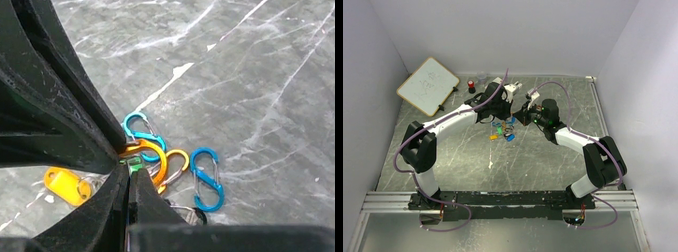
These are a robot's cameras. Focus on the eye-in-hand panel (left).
the spot at 30,159 z-depth ... 14.3 cm
the yellow key at 64,186 observed depth ... 30.8 cm
direct distance the spot at 225,171–the yellow key at 64,186 ... 13.5 cm
